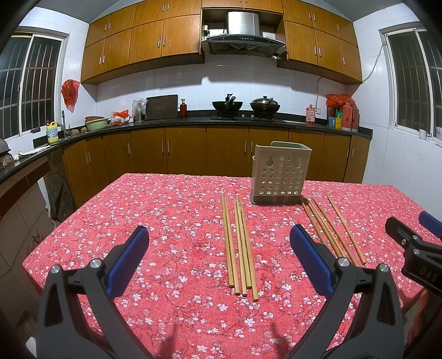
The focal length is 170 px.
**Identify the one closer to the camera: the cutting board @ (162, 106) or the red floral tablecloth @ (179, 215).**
The red floral tablecloth is closer to the camera.

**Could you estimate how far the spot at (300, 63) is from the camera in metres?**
Approximately 1.38 m.

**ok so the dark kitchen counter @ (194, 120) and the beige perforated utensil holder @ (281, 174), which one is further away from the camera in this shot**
My answer is the dark kitchen counter.

